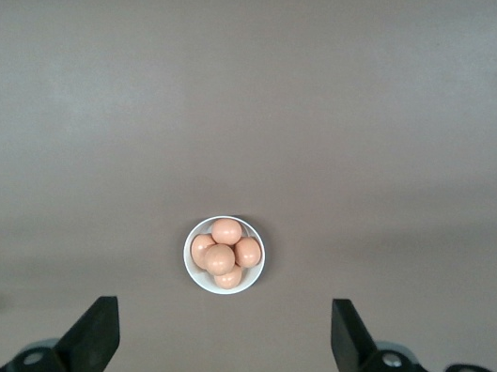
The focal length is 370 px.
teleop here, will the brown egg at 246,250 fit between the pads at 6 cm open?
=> Yes.
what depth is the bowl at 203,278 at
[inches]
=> About 21.4 in.
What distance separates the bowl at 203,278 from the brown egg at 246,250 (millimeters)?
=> About 82 mm.
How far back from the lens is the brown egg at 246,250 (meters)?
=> About 0.523 m.
